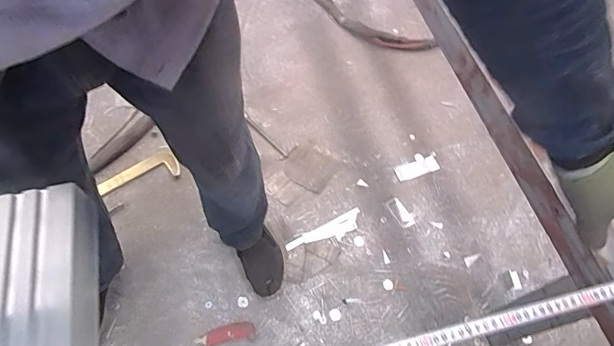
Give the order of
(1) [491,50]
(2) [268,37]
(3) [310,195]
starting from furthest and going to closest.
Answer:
(2) [268,37]
(3) [310,195]
(1) [491,50]

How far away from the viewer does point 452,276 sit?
1.143 meters

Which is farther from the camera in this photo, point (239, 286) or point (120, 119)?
point (120, 119)

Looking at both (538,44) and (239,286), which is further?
(239,286)

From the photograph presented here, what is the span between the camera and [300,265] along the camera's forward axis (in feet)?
3.758

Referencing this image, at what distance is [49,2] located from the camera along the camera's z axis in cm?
27.9

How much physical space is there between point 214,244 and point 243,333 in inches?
10.25

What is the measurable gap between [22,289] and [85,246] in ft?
0.255

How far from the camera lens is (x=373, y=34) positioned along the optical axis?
161.9 cm

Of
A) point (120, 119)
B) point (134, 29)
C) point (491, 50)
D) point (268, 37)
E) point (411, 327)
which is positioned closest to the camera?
point (491, 50)

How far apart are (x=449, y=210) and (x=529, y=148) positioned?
52.5 centimetres

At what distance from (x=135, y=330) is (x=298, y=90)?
0.899 meters

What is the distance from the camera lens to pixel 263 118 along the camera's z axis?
1.395 m

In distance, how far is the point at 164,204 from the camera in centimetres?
123.3

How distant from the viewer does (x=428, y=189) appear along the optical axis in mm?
1274

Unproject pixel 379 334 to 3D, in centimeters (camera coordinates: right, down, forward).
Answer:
(19.0, 41.8, 106.2)

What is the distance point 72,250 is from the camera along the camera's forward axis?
49.1 centimetres

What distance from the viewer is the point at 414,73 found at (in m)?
1.504

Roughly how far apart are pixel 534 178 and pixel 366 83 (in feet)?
2.764

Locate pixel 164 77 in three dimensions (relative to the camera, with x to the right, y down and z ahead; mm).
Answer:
(-172, -115, 509)

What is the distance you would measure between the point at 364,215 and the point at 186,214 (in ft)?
1.724

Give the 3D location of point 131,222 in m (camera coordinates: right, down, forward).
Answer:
(-0.501, 0.141, 1.197)

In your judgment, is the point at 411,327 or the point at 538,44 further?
the point at 411,327
